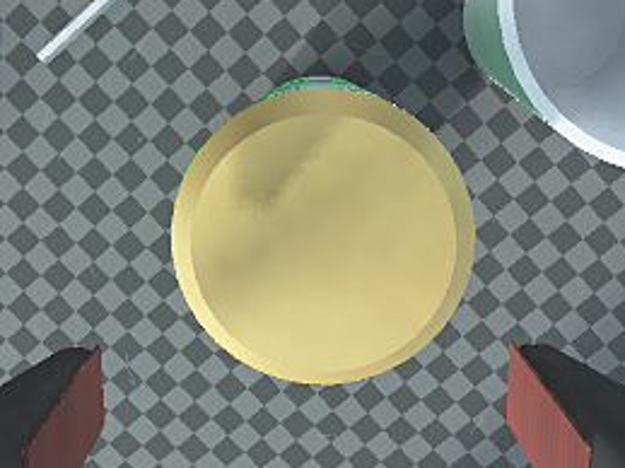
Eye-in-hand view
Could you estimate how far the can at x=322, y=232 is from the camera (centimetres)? 12.9 centimetres.
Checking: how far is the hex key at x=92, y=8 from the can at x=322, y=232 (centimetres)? 15.6 centimetres.
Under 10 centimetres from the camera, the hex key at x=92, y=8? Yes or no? No.
